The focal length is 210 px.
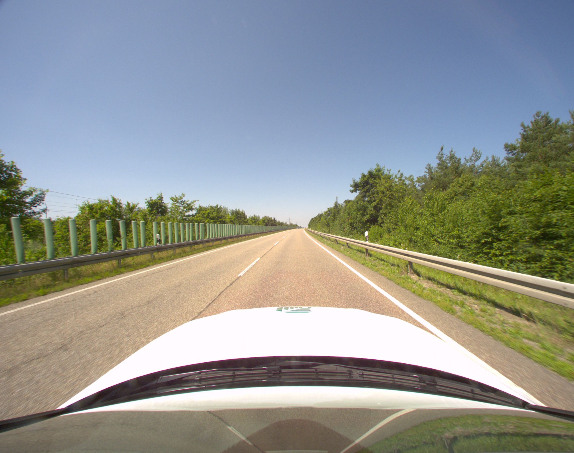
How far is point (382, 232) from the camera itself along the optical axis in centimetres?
1733

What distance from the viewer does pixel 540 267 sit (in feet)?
20.0

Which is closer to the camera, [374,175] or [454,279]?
[454,279]

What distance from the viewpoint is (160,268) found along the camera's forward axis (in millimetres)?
8304

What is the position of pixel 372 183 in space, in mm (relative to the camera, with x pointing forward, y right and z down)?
(24145, 9194, -4633)

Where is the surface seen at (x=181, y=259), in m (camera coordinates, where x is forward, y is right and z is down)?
(10.59, -5.40, 1.67)

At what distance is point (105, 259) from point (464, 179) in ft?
119

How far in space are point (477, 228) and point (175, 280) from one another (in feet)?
33.5

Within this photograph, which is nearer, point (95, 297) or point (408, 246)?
point (95, 297)

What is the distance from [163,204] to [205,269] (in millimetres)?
18121

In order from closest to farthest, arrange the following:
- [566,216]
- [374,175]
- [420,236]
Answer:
1. [566,216]
2. [420,236]
3. [374,175]

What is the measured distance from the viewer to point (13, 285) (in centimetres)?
539

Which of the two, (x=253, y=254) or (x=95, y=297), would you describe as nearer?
(x=95, y=297)

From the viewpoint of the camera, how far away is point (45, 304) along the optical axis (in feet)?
14.5

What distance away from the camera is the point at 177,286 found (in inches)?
225

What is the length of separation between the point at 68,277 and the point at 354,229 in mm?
24287

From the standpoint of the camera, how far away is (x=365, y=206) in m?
24.2

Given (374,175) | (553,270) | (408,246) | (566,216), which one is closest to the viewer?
(553,270)

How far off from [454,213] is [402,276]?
5643 mm

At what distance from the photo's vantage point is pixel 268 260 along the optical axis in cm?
977

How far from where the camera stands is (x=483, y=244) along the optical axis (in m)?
7.81

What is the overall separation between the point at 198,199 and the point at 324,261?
29996mm

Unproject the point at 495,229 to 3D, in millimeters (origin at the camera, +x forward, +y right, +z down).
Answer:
(7492, 7116, 154)
